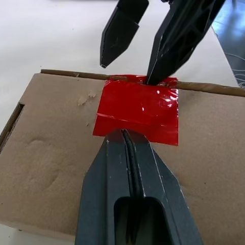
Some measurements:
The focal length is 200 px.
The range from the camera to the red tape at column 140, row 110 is 5 in.
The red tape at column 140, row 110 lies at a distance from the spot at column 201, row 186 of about 2 in.
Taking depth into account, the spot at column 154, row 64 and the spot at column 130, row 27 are 2 in apart.
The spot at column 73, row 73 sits 5 in from the camera.
